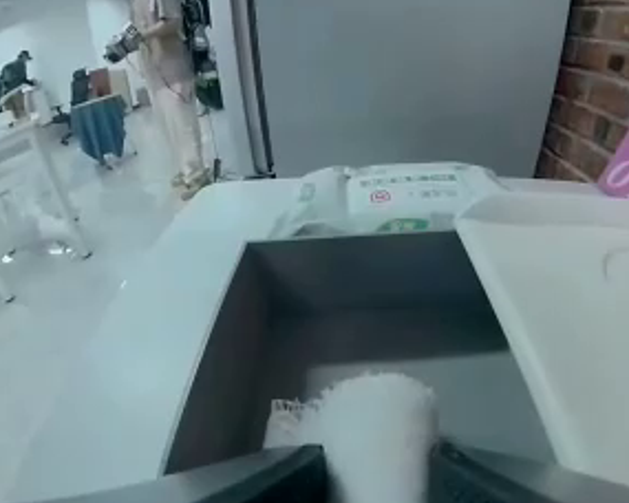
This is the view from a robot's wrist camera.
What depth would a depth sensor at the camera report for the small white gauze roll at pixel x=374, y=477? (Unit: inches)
Around 3.6 inches.
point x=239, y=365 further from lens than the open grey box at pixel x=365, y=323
No.
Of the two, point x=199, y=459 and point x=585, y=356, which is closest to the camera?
Point x=585, y=356.
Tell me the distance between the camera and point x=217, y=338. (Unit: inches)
Around 5.1 inches.
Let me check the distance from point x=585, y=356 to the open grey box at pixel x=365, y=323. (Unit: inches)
Around 4.5 inches.
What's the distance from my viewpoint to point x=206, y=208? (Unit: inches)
Around 14.1 inches.
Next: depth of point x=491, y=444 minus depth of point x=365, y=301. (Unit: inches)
Around -2.6 inches.
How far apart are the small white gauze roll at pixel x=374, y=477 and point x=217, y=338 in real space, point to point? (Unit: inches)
Around 3.1 inches.
